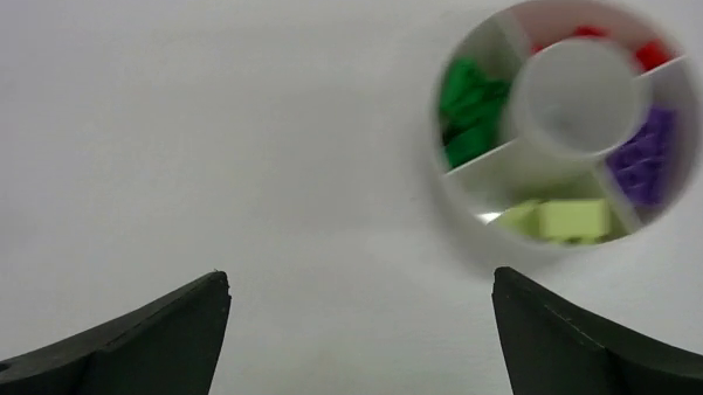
Straight-line range from the fingertips to the purple lego at (638, 164): 7.3 in.
